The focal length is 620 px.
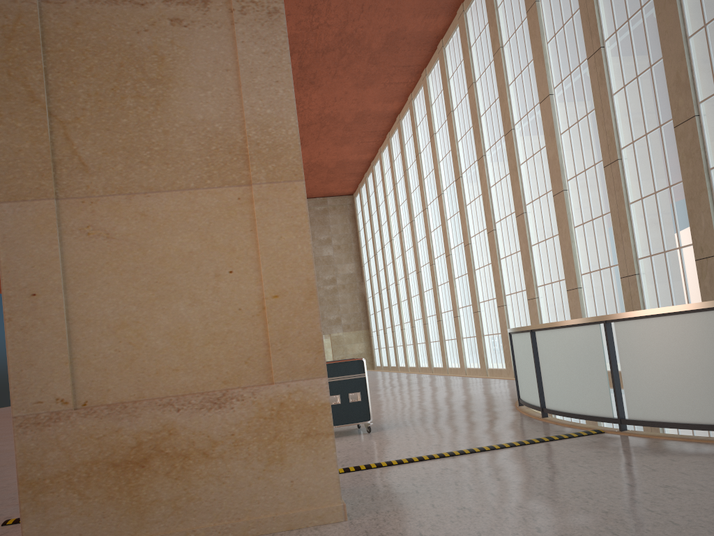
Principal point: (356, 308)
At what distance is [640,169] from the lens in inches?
700

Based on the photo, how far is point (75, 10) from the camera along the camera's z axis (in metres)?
6.29

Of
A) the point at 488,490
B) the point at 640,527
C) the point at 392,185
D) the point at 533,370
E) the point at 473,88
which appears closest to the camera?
the point at 640,527

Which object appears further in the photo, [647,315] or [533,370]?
[533,370]

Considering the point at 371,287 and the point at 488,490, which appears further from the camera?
the point at 371,287

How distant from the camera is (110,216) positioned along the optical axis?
6.17m

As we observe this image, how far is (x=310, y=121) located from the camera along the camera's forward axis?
41472 mm

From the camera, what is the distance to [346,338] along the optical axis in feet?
200

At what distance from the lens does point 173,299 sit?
6.20 m

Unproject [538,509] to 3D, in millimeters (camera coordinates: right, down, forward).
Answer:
(1713, 1890, 5817)

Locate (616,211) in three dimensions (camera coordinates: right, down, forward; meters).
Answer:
(7.95, -2.96, 18.89)

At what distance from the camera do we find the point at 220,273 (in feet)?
20.6

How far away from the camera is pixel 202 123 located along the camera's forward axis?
6.40 m

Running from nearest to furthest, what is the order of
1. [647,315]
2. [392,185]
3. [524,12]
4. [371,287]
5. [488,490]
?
[488,490] < [647,315] < [524,12] < [392,185] < [371,287]

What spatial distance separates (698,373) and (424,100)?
31025 mm

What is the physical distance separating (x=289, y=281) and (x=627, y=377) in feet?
18.1

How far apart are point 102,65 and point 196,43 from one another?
38.2 inches

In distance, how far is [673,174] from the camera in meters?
16.4

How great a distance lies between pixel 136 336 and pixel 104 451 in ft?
3.76

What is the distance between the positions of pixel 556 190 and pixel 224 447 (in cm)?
1917

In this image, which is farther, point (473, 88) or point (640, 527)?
point (473, 88)

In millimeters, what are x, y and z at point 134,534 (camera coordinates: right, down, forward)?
(-2136, 2163, 5917)

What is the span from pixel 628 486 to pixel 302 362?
11.5 feet
